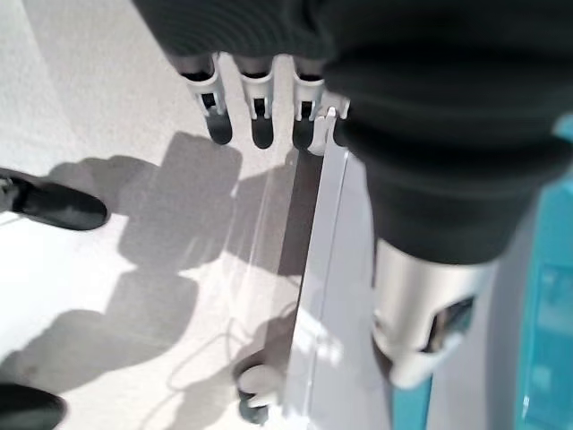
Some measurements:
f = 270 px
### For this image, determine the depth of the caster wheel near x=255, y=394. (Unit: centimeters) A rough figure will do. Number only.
49

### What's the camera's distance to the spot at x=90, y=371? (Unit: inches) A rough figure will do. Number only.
17

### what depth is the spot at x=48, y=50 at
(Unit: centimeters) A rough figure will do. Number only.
43

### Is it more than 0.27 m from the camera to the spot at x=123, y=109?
Yep

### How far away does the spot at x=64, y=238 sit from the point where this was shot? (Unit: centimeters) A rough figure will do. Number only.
43

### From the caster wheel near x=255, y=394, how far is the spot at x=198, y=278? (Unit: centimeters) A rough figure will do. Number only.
23

